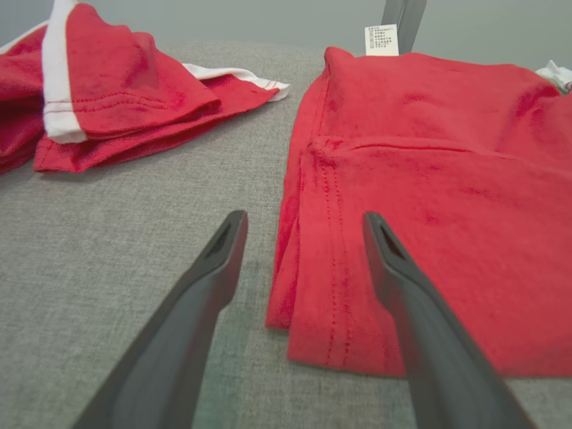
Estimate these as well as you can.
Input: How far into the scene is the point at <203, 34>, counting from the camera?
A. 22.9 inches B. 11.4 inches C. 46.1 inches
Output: A
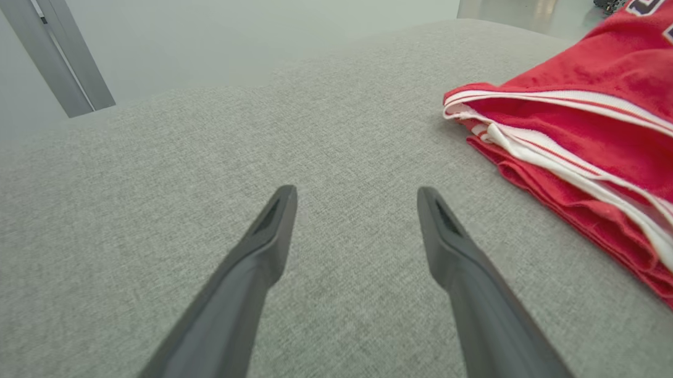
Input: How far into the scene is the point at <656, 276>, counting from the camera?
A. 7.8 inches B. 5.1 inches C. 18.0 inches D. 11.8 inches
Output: B
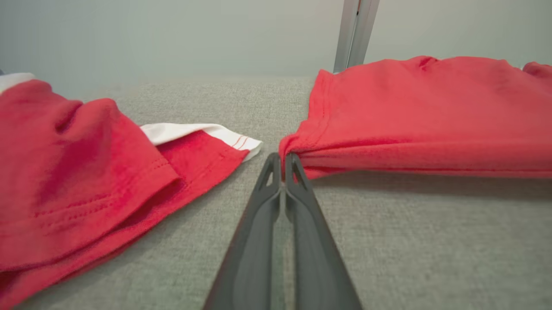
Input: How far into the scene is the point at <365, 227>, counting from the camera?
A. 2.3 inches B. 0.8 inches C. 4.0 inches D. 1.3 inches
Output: C
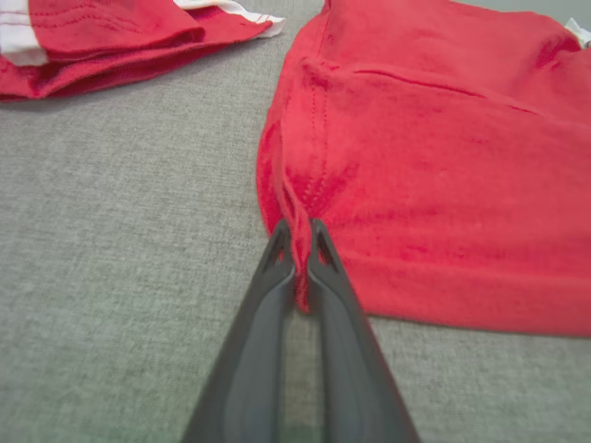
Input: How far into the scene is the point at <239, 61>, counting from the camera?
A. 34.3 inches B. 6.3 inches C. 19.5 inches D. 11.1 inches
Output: B
